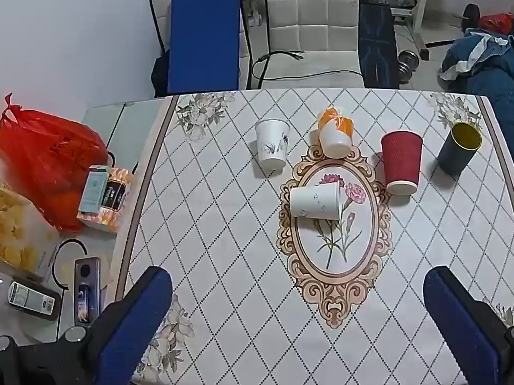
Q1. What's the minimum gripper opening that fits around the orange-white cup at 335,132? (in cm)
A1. 7 centimetres.

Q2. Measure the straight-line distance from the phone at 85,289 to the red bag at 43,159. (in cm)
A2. 30 centimetres.

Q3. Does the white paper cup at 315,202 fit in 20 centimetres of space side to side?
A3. Yes.

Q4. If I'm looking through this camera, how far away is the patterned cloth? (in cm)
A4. 51 centimetres.

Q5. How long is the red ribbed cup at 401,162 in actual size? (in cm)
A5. 13 centimetres.

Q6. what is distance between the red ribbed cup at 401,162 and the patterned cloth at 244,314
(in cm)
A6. 41 centimetres.

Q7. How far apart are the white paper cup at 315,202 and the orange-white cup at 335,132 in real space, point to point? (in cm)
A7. 16 centimetres.

